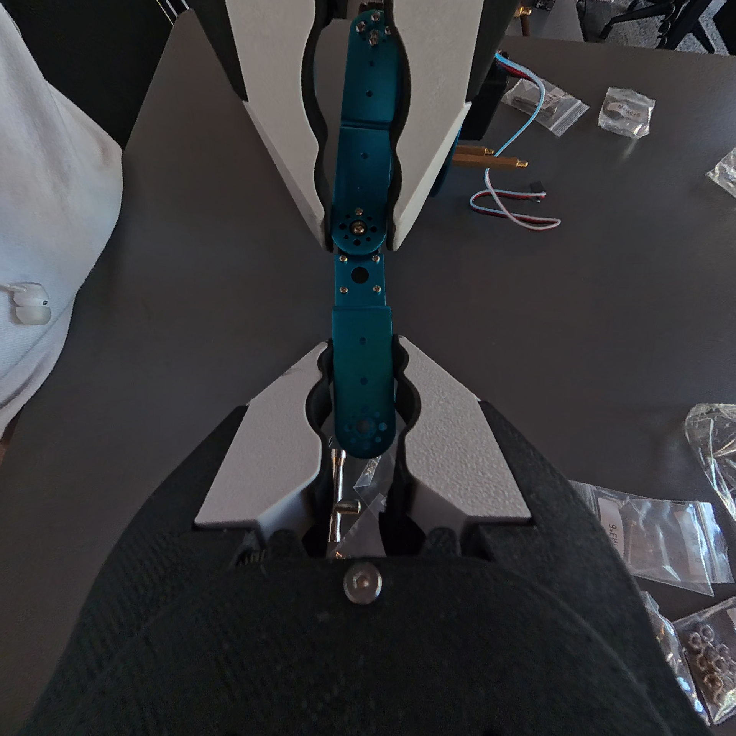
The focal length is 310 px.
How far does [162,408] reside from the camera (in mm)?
178

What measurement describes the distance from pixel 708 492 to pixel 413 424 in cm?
20.6

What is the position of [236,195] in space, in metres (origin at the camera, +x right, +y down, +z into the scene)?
(-0.096, -0.126, 0.226)

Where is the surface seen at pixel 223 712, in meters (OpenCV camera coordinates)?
(-0.018, 0.043, 0.038)

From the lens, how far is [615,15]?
1.91 metres

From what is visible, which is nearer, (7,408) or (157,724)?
(157,724)

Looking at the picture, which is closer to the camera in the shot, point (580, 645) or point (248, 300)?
point (580, 645)

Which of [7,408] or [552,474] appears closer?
[552,474]

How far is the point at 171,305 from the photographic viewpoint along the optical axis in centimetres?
19.8

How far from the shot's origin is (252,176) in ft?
0.76

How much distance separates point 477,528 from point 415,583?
1.9 cm

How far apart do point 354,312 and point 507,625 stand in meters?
0.11

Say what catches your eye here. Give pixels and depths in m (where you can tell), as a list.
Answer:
- assembly (360, 278): 0.141 m
- red-white-blue wire (501, 211)

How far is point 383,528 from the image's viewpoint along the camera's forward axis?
0.534 ft

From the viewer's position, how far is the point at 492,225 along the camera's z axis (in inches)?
8.94

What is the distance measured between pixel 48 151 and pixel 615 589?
0.30 metres

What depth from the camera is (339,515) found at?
0.524 ft

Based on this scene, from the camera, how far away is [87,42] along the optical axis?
0.71 m
